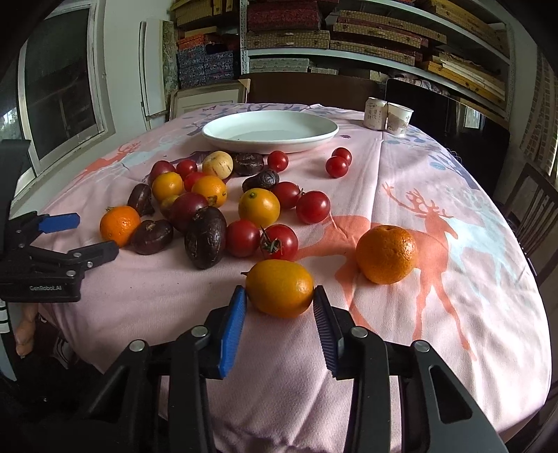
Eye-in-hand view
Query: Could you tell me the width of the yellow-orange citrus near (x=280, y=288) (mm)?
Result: Roughly 38 millimeters
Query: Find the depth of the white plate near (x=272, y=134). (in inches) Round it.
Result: Roughly 16 inches
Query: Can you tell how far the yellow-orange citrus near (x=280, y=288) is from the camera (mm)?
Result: Roughly 111 millimeters
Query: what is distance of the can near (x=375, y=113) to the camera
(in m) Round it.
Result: Roughly 0.47 meters
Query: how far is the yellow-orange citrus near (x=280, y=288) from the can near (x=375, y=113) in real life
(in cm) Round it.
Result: Roughly 57 centimeters
